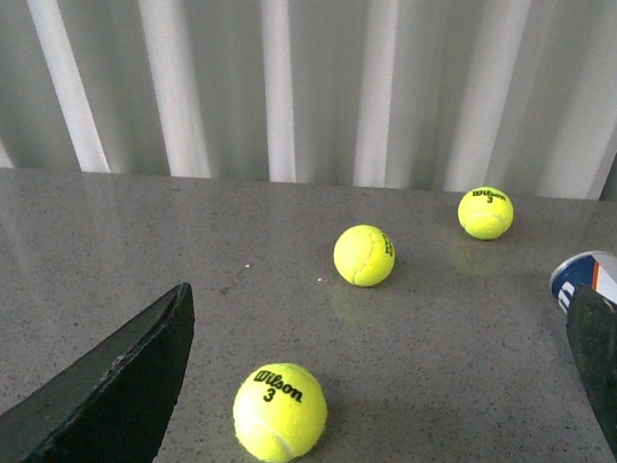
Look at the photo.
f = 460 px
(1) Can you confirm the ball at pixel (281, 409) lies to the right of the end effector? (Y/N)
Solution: N
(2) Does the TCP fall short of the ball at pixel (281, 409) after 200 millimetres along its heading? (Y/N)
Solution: N
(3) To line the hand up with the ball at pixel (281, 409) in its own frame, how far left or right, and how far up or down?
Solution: left: 46 millimetres / down: 206 millimetres
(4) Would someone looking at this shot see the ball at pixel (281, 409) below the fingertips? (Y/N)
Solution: Y
